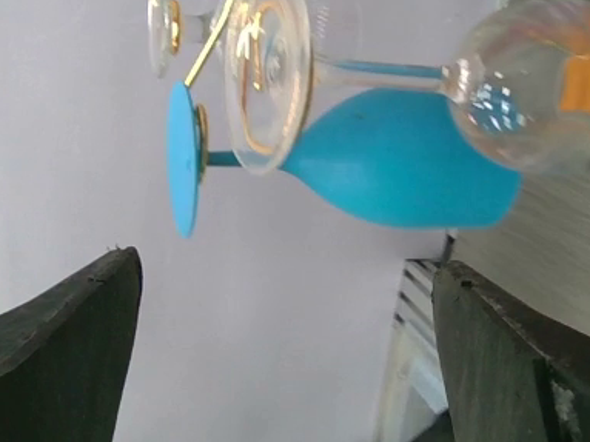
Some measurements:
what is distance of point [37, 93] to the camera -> approximately 590 mm
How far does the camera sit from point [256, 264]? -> approximately 726 mm
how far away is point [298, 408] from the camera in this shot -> approximately 819 mm
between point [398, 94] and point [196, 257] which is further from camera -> point [196, 257]
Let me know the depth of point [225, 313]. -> approximately 736 mm
